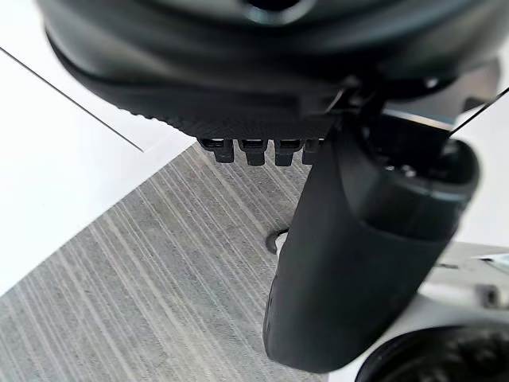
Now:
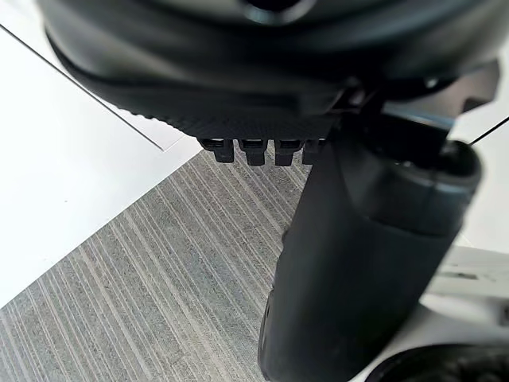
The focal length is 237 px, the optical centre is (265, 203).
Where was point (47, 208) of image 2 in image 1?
[22, 212]
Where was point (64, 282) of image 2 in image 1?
[43, 288]
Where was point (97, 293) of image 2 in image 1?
[77, 298]
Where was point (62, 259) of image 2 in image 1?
[40, 264]
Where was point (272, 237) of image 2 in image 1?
[255, 237]
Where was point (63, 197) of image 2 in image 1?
[38, 201]
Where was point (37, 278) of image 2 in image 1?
[14, 285]
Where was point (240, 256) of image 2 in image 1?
[223, 257]
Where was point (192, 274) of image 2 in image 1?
[176, 275]
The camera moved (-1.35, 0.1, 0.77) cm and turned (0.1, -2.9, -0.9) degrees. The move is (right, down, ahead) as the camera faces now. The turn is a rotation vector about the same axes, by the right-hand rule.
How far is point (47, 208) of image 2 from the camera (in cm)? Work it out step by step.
Match in image 1: (22, 212)
Lens distortion: small
With the camera's turn undone = (22, 212) rotated by (-0.1, 2.9, 0.9) degrees = (45, 208)
Disparity in x = 45 - 47 = -2 px, too small to triangulate
Depth ~ 51.5 cm
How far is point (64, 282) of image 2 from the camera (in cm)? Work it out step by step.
Match in image 1: (43, 288)
Lens distortion: small
With the camera's turn undone = (43, 288) rotated by (-0.1, 2.9, 0.9) degrees = (63, 281)
Disparity in x = 63 - 64 = -1 px, too small to triangulate
Depth ~ 66.0 cm
